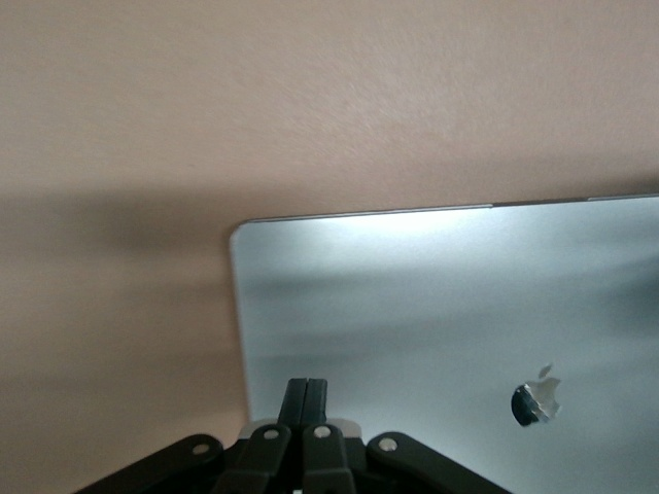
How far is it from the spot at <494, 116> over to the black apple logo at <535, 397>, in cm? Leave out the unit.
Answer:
15.7
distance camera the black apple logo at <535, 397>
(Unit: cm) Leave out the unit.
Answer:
22.6
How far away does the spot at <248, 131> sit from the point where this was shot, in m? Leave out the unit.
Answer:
0.172
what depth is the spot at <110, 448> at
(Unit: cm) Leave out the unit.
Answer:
19.6
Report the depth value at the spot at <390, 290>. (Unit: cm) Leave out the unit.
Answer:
19.5
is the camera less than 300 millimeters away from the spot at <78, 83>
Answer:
Yes.
